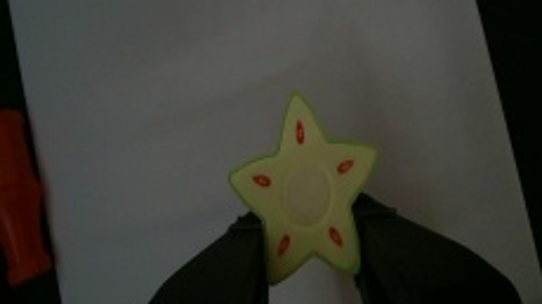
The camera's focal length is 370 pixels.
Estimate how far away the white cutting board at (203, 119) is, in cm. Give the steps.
True size ~ 27.6 cm
Edge pixels: (39, 151), (489, 65)
Size in the image = sqrt((489 - 39)**2 + (151 - 65)**2) = 458 px
Depth = focal length * true size / size in the image = 370 * 27.6 / 458 = 22.3 cm
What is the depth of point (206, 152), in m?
0.222
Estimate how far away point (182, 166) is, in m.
0.224
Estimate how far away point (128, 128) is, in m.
0.226
